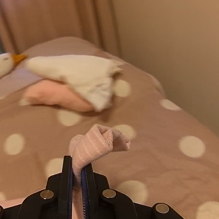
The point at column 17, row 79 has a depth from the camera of 74.8 centimetres.
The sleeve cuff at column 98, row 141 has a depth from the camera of 11.7 centimetres.
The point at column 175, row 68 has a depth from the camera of 102.6 centimetres.
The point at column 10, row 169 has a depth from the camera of 40.0 centimetres.
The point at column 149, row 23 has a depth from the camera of 104.4 centimetres.
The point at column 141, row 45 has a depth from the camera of 121.9 centimetres.
